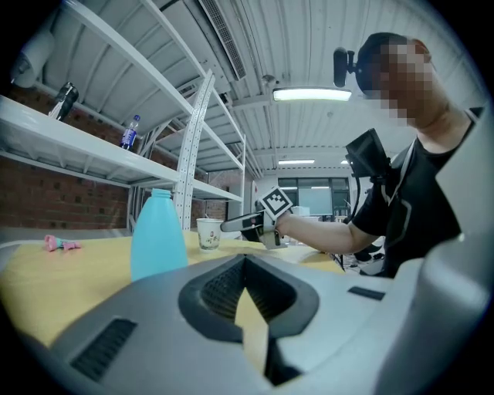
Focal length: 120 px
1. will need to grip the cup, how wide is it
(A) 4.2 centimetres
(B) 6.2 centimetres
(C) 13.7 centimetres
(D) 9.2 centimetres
(B)
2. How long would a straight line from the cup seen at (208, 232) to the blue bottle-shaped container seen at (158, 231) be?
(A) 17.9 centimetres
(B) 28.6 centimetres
(A)
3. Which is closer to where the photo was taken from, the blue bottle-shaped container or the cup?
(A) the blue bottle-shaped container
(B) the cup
(A)
